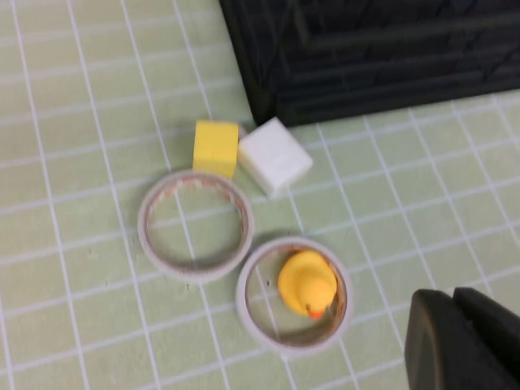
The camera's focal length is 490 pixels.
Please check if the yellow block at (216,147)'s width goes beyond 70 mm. No.
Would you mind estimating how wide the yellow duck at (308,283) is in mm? 50 mm.
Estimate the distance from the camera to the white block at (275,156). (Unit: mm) 419 mm.
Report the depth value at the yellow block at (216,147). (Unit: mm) 408 mm.
